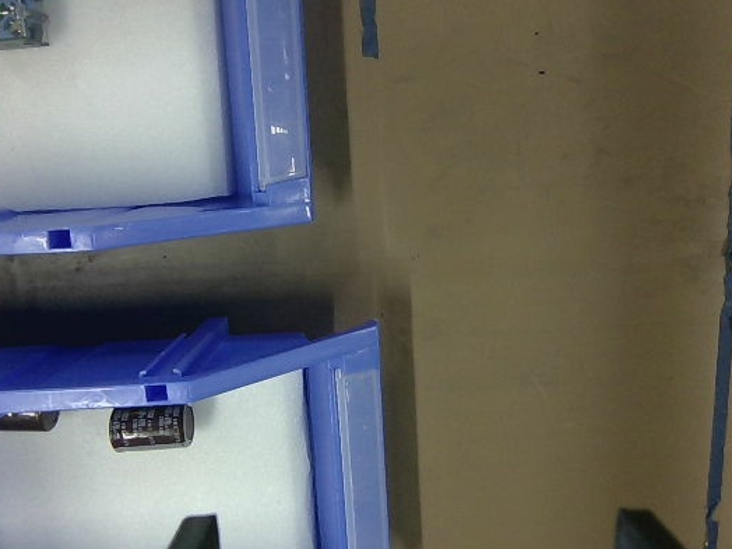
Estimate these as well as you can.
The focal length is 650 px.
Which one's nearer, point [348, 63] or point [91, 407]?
Point [91, 407]
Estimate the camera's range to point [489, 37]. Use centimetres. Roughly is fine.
~41 centimeters
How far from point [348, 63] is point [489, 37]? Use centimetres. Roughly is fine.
~9 centimeters
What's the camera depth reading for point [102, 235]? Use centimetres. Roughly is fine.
~33 centimeters
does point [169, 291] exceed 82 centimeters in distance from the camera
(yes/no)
No
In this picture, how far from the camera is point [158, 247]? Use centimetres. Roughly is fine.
~44 centimeters
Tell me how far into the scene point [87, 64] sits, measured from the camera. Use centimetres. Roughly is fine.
~40 centimeters
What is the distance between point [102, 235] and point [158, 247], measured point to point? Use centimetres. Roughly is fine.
~11 centimeters
